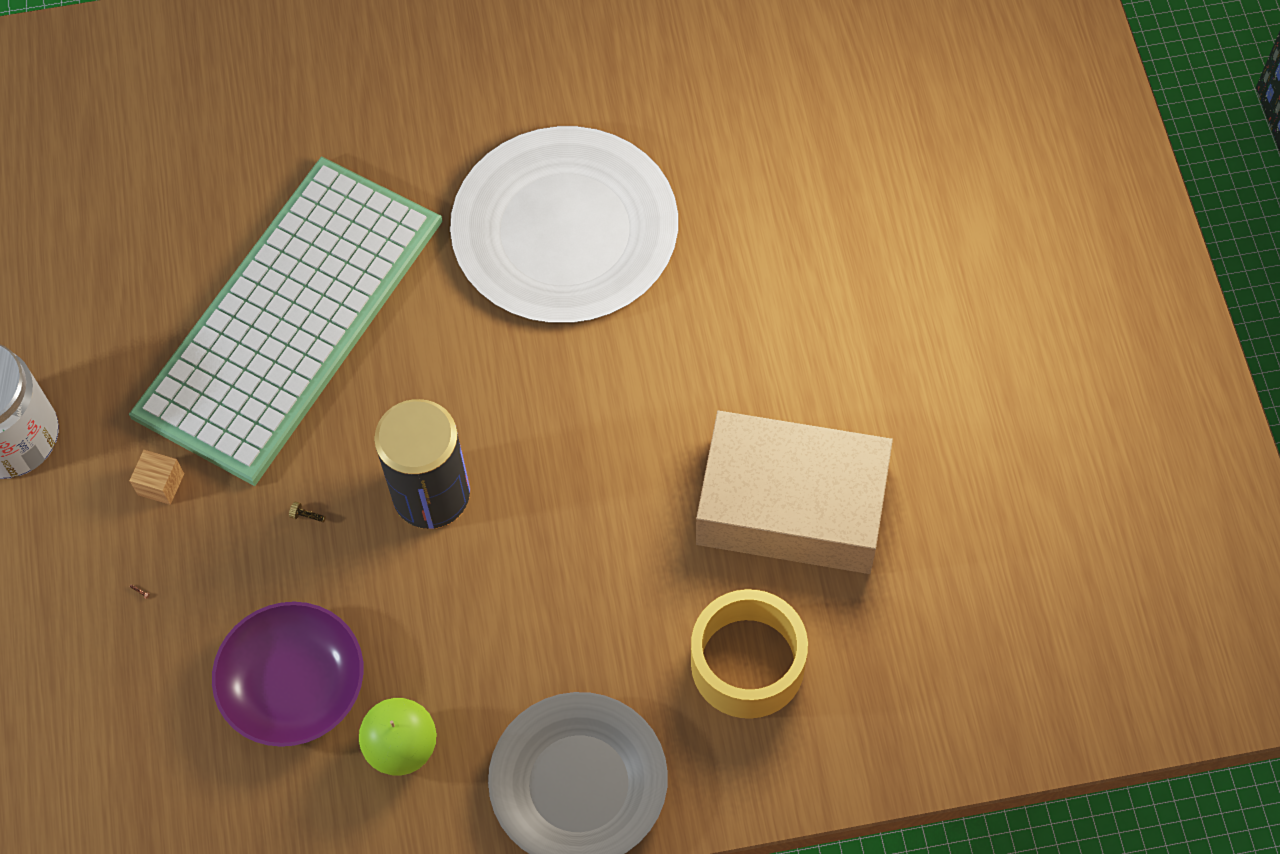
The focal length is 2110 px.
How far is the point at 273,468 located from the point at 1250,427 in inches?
33.03

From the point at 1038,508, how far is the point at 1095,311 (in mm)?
200

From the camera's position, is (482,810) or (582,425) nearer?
(482,810)

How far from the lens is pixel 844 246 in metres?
1.89

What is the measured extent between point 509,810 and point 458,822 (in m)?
0.04

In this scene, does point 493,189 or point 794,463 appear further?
point 493,189

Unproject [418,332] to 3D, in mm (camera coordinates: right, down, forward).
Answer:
(-196, -84, 1864)

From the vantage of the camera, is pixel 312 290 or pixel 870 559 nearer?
pixel 870 559

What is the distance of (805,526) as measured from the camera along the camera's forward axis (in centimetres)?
171.6

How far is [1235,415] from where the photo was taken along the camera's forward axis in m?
1.81

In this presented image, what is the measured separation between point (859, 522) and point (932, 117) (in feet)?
1.45

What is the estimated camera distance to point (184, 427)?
181.0 centimetres

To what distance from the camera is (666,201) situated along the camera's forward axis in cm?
190.0

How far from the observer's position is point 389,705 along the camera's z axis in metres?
1.66

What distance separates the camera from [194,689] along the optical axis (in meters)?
1.73

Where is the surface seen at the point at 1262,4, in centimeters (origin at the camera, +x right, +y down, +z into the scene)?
(87.3, -59.2, 295.7)

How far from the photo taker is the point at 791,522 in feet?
5.64
